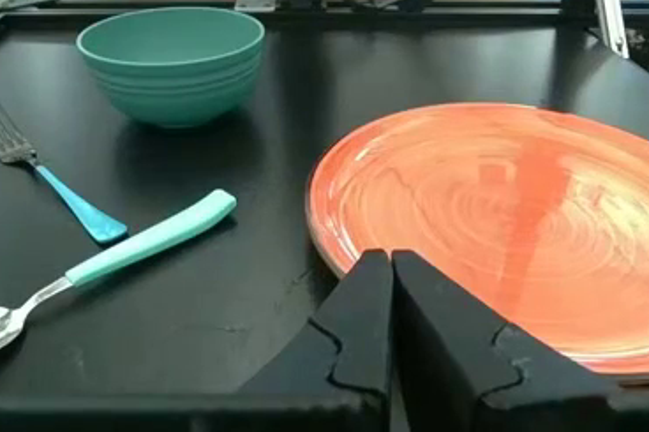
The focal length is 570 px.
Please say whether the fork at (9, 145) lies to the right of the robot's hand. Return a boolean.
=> False
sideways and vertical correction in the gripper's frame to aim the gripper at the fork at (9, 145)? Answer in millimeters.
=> Left by 275 mm; down by 73 mm
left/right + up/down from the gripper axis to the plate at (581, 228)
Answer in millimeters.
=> Right by 138 mm; down by 94 mm
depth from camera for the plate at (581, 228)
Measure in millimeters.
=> Approximately 354 mm
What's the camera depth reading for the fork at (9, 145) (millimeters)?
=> Approximately 450 mm
